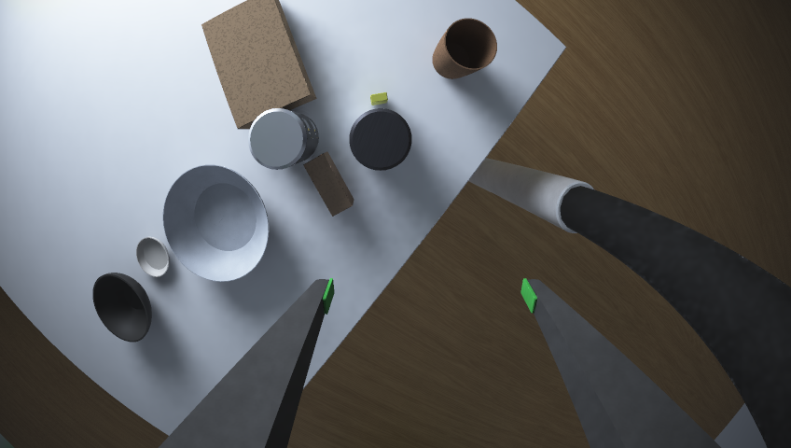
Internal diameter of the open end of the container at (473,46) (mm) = 64
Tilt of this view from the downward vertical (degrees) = 15
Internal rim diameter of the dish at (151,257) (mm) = 70
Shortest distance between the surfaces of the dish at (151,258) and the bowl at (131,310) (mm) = 24
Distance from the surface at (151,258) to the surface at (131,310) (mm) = 135
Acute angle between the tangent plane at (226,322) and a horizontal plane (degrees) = 0
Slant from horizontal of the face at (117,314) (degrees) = 53
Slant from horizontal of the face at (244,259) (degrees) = 50
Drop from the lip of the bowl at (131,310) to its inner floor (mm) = 56
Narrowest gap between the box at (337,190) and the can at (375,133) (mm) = 37
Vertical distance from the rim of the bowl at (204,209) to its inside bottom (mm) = 48
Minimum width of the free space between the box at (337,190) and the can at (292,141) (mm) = 5
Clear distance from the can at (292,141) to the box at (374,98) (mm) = 86
